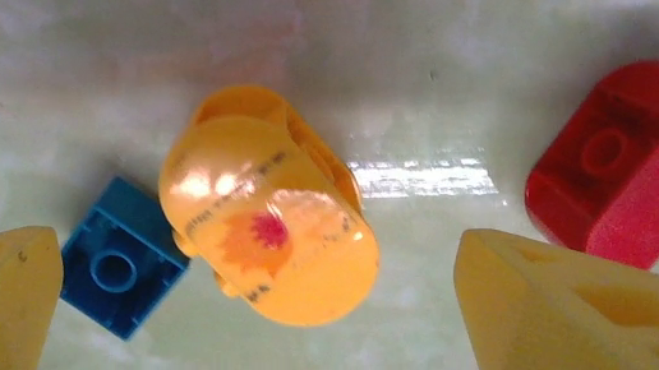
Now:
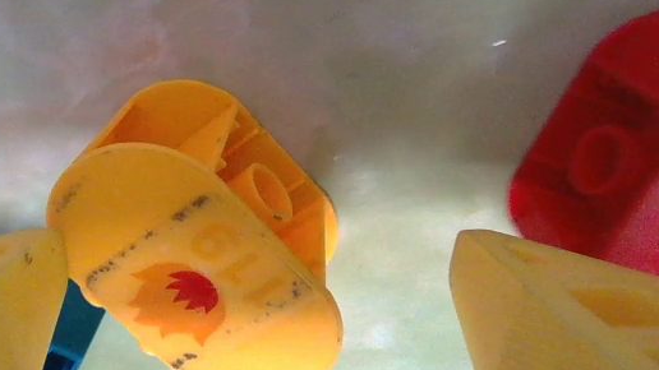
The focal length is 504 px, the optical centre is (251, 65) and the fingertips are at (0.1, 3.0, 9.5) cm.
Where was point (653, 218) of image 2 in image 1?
[638, 190]
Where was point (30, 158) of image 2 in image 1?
[159, 106]
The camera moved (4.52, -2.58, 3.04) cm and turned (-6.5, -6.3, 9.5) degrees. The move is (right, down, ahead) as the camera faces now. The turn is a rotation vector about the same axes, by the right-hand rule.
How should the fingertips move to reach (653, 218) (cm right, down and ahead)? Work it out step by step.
Match in image 1: (638, 190)
Lens distortion: small
Corrected for the turn = (638, 190) rotated by (6.5, 6.3, -9.5) degrees = (740, 65)
Disparity in y = 65 - 218 = -153 px
Pixels from centre = 65 - 65 = 0 px
Depth = (focal length · move down - pixels from centre · move ahead) / disparity = (504 · (-2.58) - 0 · 3.04) / (-153) = (-1300.32 - 0) / (-153) = -1300.32 / (-153) = 8.5 cm
Right of the camera = (x - centre x) · depth / focal length = (653 - 251) · 8.5 / 504 = 6.8 cm
Down from the camera = (y - centre y) · depth / focal length = (218 - 65) · 8.5 / 504 = 2.6 cm
Offset = (right, down, depth) - fingertips = (6.8, 2.6, 8.5) - (0.1, 3.0, 9.5) = (6.7, -0.4, -1.0) cm
If I closed now, would that point be between the fingertips? no
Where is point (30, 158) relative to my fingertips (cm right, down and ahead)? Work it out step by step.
Match in image 1: (159, 106)
Lens distortion: small
Corrected for the turn = (159, 106) rotated by (6.5, 6.3, -9.5) degrees = (219, 59)
Disparity in x = 219 - 30 = 189 px
Pixels from centre = 219 - 251 = -32 px
Depth = (focal length · move right - pixels from centre · move ahead) / disparity = (504 · 4.52 - (-32) · 3.04) / 189 = (2278.08 - (-97.28)) / 189 = 2375.36 / 189 = 12.6 cm
Right of the camera = (x - centre x) · depth / focal length = (30 - 251) · 12.6 / 504 = -5.5 cm
Down from the camera = (y - centre y) · depth / focal length = (158 - 65) · 12.6 / 504 = 2.3 cm
Offset = (right, down, depth) - fingertips = (-5.5, 2.3, 12.6) - (0.1, 3.0, 9.5) = (-5.6, -0.7, 3.1) cm
If I closed now, would that point be between the fingertips? no
